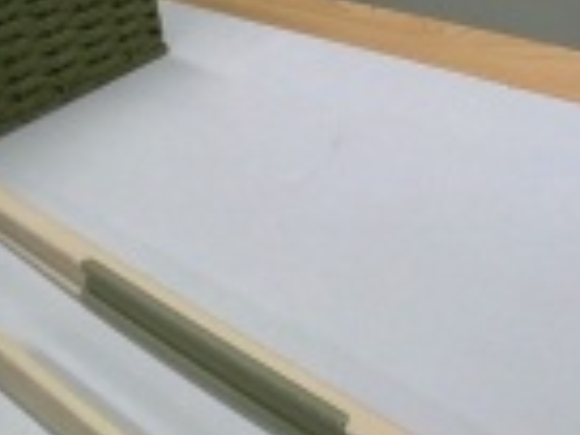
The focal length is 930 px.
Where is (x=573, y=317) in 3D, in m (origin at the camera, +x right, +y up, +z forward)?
(0.109, -0.038, 0.358)

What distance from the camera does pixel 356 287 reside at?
1.276 ft

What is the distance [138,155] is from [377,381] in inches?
8.55

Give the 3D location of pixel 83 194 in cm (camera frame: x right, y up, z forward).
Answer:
(-10.6, 1.3, 47.8)

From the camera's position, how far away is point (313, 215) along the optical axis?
435 mm

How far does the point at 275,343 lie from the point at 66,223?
0.15 metres

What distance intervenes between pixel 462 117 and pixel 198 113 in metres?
0.15

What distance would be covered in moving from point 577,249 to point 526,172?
0.06 metres

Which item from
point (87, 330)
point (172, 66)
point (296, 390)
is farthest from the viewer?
point (172, 66)

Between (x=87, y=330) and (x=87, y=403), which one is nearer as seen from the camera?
(x=87, y=403)

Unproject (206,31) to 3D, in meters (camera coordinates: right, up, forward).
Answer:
(-0.057, 0.129, 0.634)

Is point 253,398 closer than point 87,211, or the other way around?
point 253,398

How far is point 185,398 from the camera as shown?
35.0cm

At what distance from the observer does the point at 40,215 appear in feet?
1.49

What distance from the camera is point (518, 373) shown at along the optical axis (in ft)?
1.11

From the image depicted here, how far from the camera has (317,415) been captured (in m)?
0.33

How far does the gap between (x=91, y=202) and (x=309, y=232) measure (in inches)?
4.66

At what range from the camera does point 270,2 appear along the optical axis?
695 millimetres

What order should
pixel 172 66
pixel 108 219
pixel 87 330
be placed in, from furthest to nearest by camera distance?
pixel 172 66 → pixel 108 219 → pixel 87 330

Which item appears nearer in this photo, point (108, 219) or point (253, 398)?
point (253, 398)

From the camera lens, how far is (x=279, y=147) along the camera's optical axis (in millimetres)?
490

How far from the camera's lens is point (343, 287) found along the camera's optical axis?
390mm
